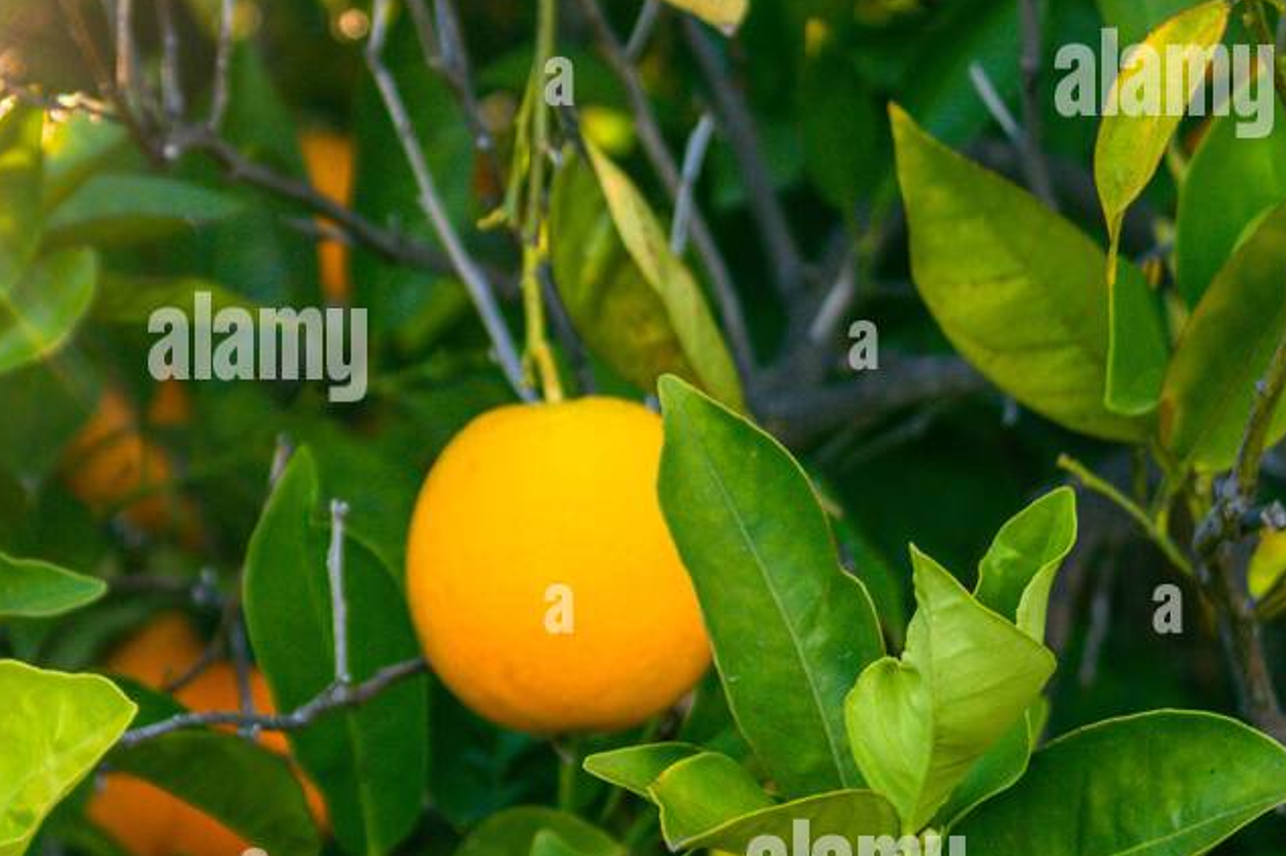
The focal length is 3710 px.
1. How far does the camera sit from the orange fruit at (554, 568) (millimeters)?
Around 853 millimeters
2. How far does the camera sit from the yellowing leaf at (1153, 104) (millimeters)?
Around 795 millimeters
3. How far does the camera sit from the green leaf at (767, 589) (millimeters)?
Around 773 millimeters
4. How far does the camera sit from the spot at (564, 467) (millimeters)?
Around 860 millimeters
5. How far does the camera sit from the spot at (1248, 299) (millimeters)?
Around 844 millimeters
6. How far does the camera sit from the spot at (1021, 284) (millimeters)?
Around 861 millimeters
